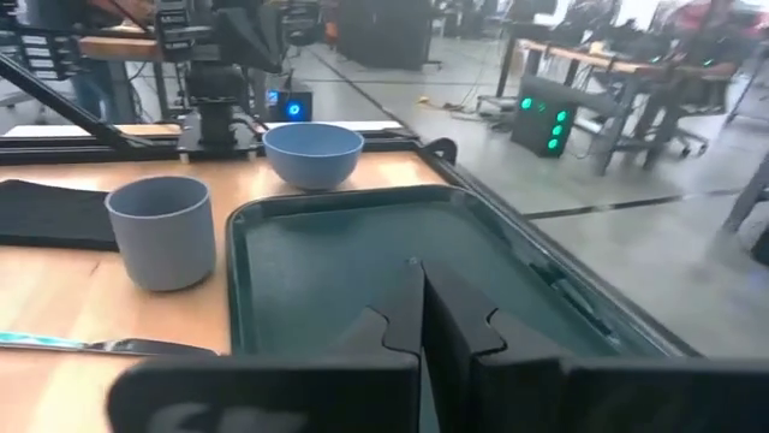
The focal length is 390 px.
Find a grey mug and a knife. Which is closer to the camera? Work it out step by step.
Grey mug: pixel (177, 227), depth ≈ 34.0 cm
Knife: pixel (25, 338), depth ≈ 30.4 cm
Comparison: 30.4 < 34.0
Answer: knife
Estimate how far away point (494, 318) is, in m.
0.071
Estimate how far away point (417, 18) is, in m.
4.833
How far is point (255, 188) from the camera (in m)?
0.582
